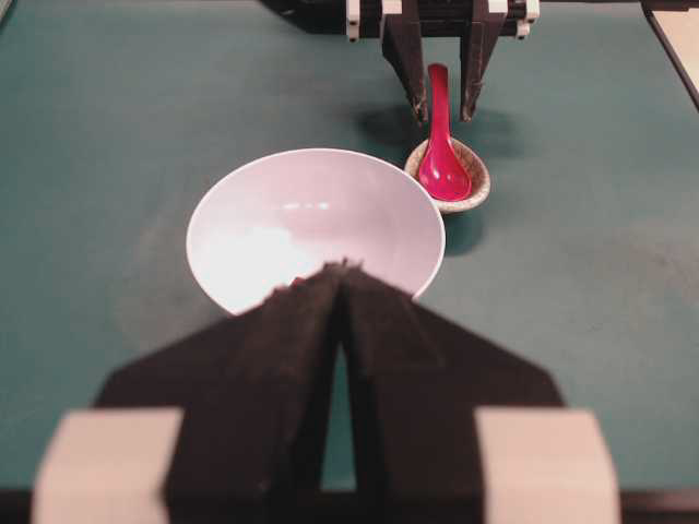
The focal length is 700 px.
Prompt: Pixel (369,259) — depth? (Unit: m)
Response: 0.304 m

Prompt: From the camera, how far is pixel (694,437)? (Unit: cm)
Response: 26.2 cm

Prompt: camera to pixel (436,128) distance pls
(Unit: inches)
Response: 13.0 in

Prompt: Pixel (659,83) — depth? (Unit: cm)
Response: 42.4 cm

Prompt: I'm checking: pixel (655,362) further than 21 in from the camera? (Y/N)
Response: N

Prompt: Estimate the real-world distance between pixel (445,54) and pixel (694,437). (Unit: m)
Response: 0.280 m

